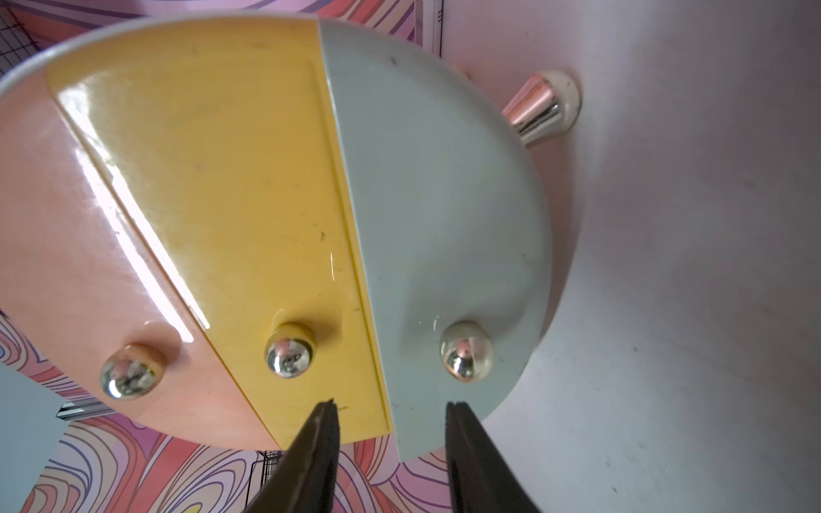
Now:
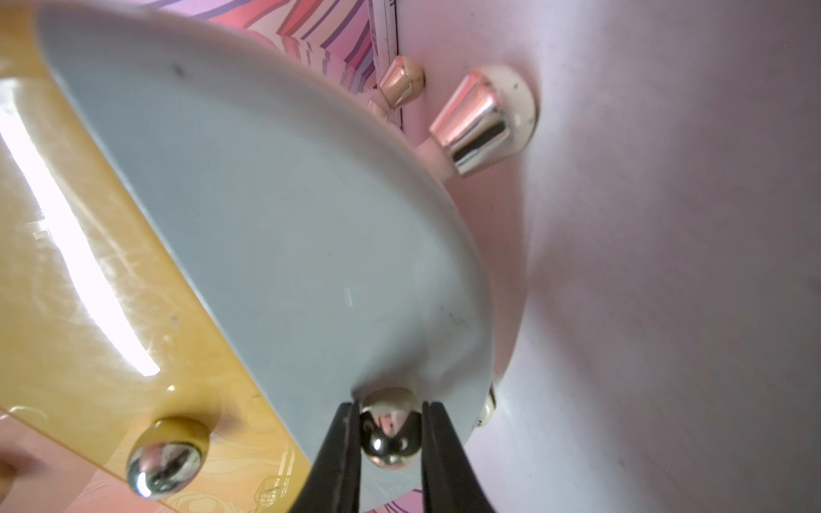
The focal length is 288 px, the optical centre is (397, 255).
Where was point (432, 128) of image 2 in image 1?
[504, 112]
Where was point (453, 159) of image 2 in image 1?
[519, 134]
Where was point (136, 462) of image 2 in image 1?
[273, 350]
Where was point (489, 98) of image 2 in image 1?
[548, 91]
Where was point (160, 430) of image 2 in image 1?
[285, 330]
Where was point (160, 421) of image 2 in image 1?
[283, 324]
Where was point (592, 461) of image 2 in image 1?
[612, 361]
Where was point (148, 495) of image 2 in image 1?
[281, 376]
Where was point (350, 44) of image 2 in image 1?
hidden
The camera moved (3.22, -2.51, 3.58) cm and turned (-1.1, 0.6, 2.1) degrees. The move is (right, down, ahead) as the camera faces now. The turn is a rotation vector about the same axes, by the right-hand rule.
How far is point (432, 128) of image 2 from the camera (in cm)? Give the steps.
Same point in image 1: (504, 112)
Lens distortion: small, but non-square pixels can throw off triangulation
Estimated depth ≈ 9.1 cm
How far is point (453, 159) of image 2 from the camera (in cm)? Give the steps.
Same point in image 1: (519, 134)
Lens distortion: small
Corrected for the turn = (519, 134) rotated by (1.1, -0.6, -2.1) degrees = (512, 124)
Disparity in x = 512 - 453 = 59 px
Pixels from centre = 512 - 397 = 115 px
Depth = (focal length · move right - pixels from centre · move ahead) / disparity = (288 · 3.22 - 115 · 3.58) / 59 = (927.36 - 411.7) / 59 = 515.66 / 59 = 8.7 cm
